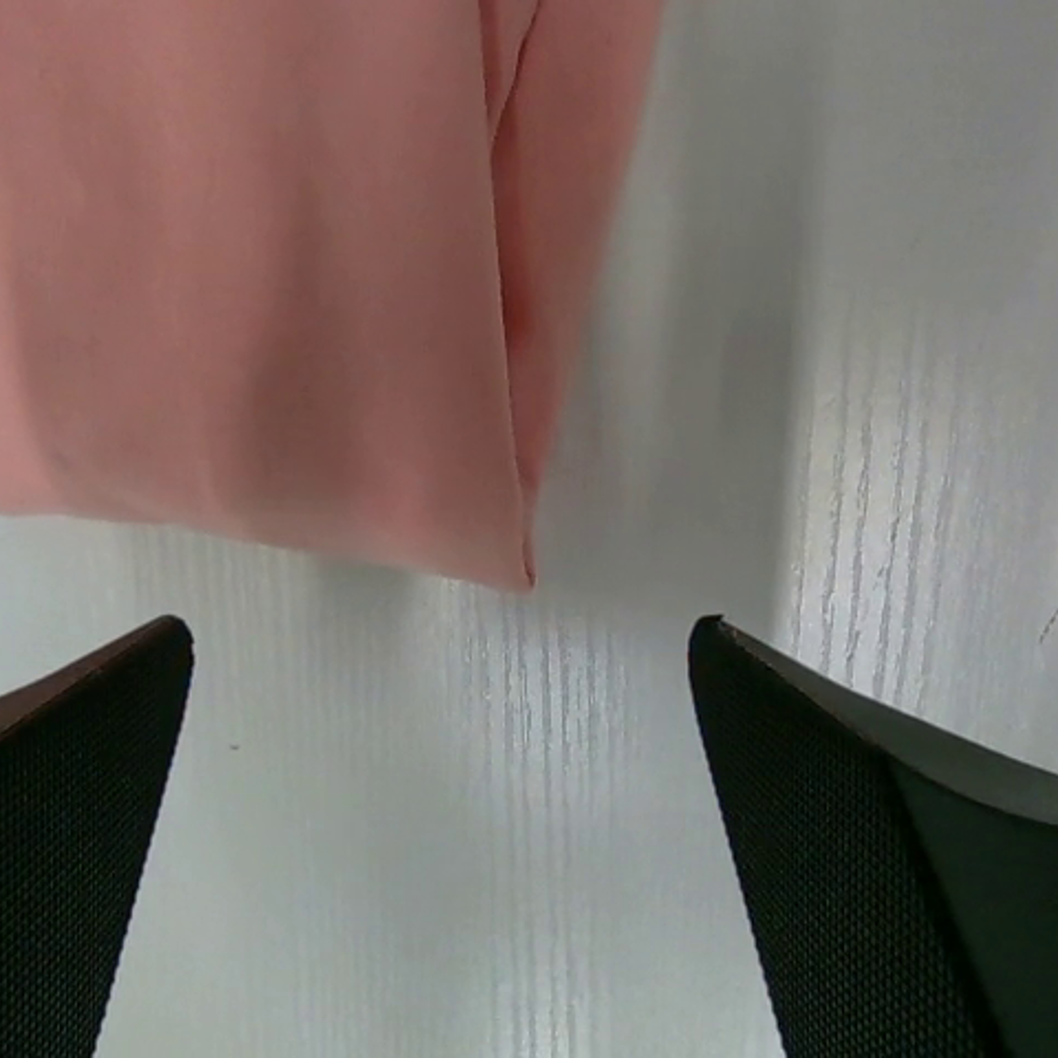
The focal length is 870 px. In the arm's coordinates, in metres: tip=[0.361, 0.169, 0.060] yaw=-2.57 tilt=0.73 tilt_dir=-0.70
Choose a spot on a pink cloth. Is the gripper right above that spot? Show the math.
Pink cloth: at (241, 270)
Spot straight below the gripper: (484, 578)
Gap right in the picture ≈ -0.045 m
Gap up in the picture ≈ 0.062 m
Picture right, in the arm's axes = (cos(yaw), sin(yaw)) = (cos(-2.57), sin(-2.57)) = (-0.841, -0.541)
Picture up, in the arm's axes = (-sin(yaw), cos(yaw)) = (0.541, -0.841)
Move = gap right × picture right + gap up × picture up = -0.045 × (-0.841, -0.541) + 0.062 × (0.541, -0.841) = (0.071, -0.028) m
Goal = tip + move = (0.361, 0.169) + (0.071, -0.028) = (0.432, 0.141) m
Length of the move = √(0.071² + (-0.028)²) = 0.076 m
Lined up (within 0.02 m)? 0.076 ≥ 0.02, so no
